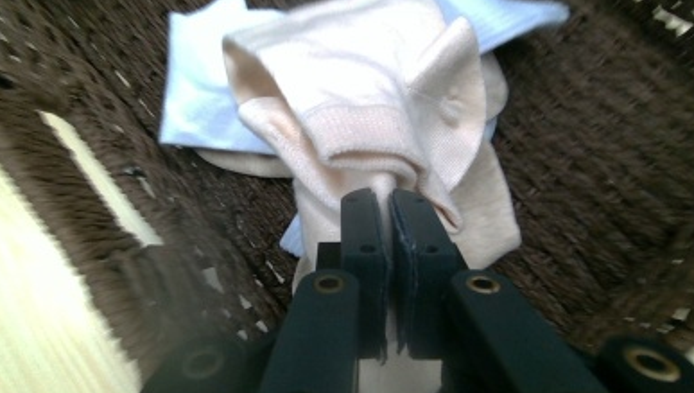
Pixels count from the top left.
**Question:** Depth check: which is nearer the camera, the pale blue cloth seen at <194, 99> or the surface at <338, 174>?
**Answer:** The surface at <338, 174>

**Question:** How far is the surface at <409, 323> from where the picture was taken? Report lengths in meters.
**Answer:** Roughly 0.082m

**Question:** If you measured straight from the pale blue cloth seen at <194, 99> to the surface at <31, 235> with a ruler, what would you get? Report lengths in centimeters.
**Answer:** Roughly 13.9cm

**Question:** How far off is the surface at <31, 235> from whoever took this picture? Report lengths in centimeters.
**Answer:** Roughly 23.5cm

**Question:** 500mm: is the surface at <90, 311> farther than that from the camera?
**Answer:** No

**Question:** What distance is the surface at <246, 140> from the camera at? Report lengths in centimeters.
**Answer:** Roughly 20.6cm

